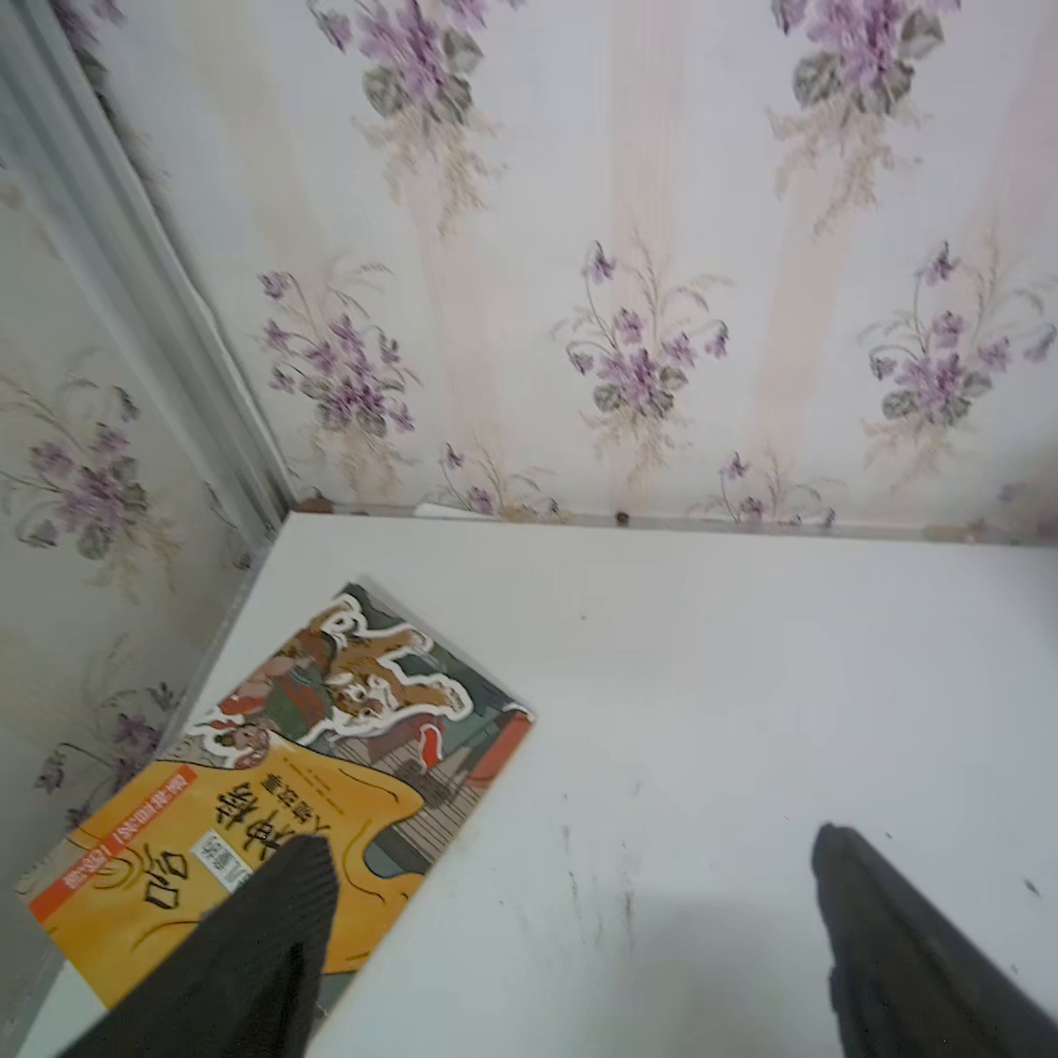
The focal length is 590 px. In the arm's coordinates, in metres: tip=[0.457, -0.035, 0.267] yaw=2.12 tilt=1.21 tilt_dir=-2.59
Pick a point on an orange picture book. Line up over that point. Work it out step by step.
Orange picture book: at (360, 743)
Going straight down, the gripper lands at: (581, 1024)
Error right in the image ≈ -0.136 m
Error up in the image ≈ 0.129 m
Image right, in the arm's axes = (cos(yaw), sin(yaw)) = (cos(2.12), sin(2.12)) = (-0.522, 0.853)
Image up, in the arm's axes = (-sin(yaw), cos(yaw)) = (-0.853, -0.522)
Move = error right * image right + error up * image up = -0.136 * (-0.522, 0.853) + 0.129 * (-0.853, -0.522) = (-0.039, -0.183) m
Goal = tip + move = (0.457, -0.035) + (-0.039, -0.183) = (0.418, -0.218) m
Distance to move = sqrt((-0.039)^2 + (-0.183)^2) = 0.187 m
Lined up before the move (within 0.02 m)? 0.187 >= 0.02, so no
